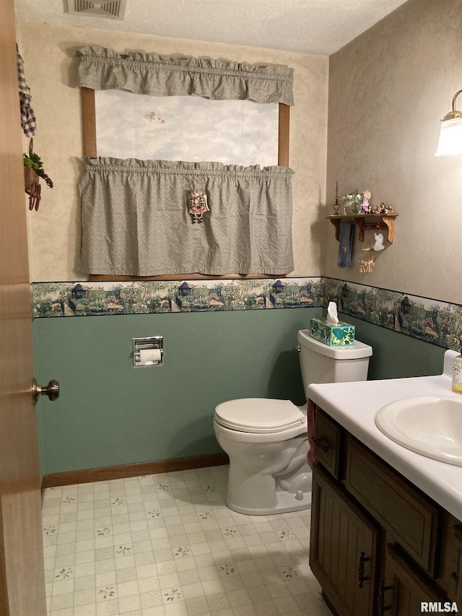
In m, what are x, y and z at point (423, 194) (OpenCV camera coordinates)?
(0.81, -0.48, 2.12)

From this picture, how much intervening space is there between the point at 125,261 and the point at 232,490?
4.30ft

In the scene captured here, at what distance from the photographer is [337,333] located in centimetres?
247

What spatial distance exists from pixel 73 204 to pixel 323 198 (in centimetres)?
143

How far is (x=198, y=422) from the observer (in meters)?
2.95

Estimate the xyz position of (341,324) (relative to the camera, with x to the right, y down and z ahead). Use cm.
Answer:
(56, 8, 254)

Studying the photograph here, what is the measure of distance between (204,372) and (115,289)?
27.5 inches

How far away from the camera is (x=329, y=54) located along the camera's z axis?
2.86 m

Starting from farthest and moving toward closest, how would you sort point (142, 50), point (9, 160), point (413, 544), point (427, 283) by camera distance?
point (142, 50) → point (427, 283) → point (413, 544) → point (9, 160)

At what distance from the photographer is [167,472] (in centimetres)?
292

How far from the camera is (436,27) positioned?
2008 millimetres

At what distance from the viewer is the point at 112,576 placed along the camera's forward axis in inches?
81.4

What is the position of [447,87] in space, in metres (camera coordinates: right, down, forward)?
(0.84, -0.86, 1.96)

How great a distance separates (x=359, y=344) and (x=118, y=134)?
1634 mm

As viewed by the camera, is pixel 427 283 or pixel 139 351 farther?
pixel 139 351

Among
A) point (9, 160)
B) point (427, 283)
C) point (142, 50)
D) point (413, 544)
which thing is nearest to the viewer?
point (9, 160)

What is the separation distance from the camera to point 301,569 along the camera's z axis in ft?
6.91

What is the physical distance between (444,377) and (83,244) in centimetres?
183

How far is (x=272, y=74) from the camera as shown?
277cm

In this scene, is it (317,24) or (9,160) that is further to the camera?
(317,24)

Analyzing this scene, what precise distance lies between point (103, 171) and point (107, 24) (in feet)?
2.30

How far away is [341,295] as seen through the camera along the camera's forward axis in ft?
9.31

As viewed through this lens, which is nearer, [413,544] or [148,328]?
[413,544]
